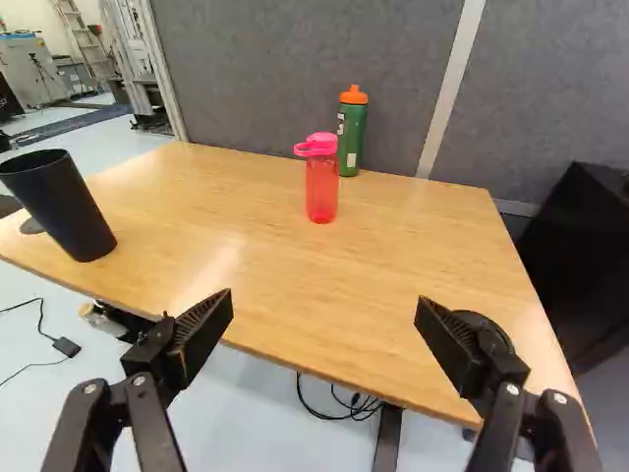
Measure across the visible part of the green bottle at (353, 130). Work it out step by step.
Actual size ≈ 6.9 cm
Endpoints: (338, 129), (364, 132)
Size in pixels = √((364 − 338)² + (132 − 129)²) = 26 px
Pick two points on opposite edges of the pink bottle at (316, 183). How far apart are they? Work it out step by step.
Actual size ≈ 17.3 cm
Endpoints: (314, 133), (319, 222)
Size in pixels = √((319 − 314)² + (222 − 133)²) = 89 px
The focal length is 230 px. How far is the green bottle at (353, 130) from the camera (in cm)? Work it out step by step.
Depth = focal length × actual size ÷ size in pixels = 230 × 6.9 ÷ 26 = 61.0 cm
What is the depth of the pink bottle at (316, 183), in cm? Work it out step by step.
Depth = focal length × actual size ÷ size in pixels = 230 × 17.3 ÷ 89 = 44.7 cm
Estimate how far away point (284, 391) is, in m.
0.854
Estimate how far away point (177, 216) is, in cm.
51.1
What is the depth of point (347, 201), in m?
0.585
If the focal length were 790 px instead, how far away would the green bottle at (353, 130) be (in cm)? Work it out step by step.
Depth = focal length × actual size ÷ size in pixels = 790 × 6.9 ÷ 26 = 209.7 cm
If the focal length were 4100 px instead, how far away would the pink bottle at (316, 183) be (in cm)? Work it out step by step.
Depth = focal length × actual size ÷ size in pixels = 4100 × 17.3 ÷ 89 = 797.0 cm
